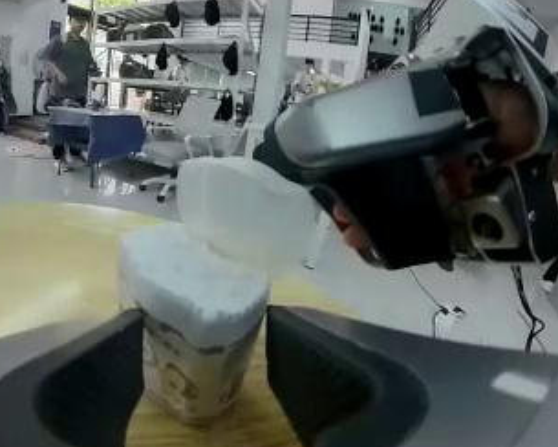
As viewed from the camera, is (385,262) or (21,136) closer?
(385,262)

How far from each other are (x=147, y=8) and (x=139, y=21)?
1.653 feet

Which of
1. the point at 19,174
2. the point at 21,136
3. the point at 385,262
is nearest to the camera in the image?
the point at 385,262

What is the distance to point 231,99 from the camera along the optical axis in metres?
2.26

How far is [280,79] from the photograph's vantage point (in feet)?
8.70

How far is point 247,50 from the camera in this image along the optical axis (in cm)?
239.0

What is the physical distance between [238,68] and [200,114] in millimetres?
544

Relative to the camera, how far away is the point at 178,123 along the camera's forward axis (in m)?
2.32

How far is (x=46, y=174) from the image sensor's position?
2064 mm

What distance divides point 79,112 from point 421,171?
8.165 feet

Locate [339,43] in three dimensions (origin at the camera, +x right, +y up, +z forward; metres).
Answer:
(2.347, 5.987, 8.326)

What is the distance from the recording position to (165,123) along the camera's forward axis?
242.4 centimetres

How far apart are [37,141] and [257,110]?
333.7cm

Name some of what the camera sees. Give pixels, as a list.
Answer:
- translucent white plastic lid [247,211]

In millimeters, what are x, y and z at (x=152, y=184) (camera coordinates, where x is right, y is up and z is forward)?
(-1197, 360, 2417)

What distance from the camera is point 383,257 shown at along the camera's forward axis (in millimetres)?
148

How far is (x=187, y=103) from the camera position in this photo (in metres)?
2.34

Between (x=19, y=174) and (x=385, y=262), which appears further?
(x=19, y=174)
